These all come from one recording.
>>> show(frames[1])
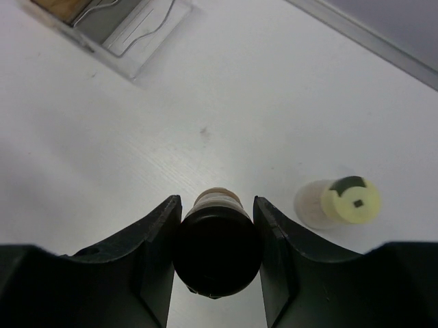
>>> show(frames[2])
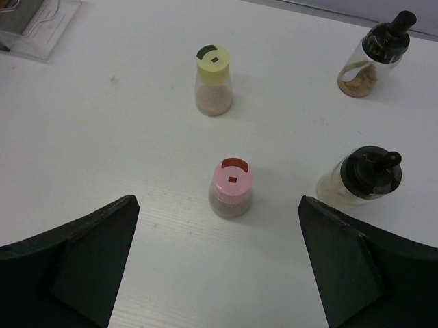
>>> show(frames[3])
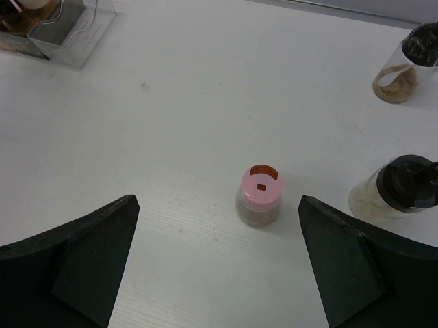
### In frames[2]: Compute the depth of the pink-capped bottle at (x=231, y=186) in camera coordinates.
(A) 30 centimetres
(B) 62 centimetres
(A) 30 centimetres

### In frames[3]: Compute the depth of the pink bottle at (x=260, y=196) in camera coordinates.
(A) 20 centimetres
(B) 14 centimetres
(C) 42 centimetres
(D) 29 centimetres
(D) 29 centimetres

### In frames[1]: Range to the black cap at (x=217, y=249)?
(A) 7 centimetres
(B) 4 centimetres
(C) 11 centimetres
(C) 11 centimetres

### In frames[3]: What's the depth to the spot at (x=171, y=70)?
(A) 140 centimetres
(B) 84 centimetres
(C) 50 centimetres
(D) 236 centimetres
(C) 50 centimetres

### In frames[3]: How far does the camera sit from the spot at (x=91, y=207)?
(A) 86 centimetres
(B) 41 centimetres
(B) 41 centimetres

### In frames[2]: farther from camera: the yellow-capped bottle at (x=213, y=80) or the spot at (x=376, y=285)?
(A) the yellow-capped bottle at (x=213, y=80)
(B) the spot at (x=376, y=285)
(A) the yellow-capped bottle at (x=213, y=80)

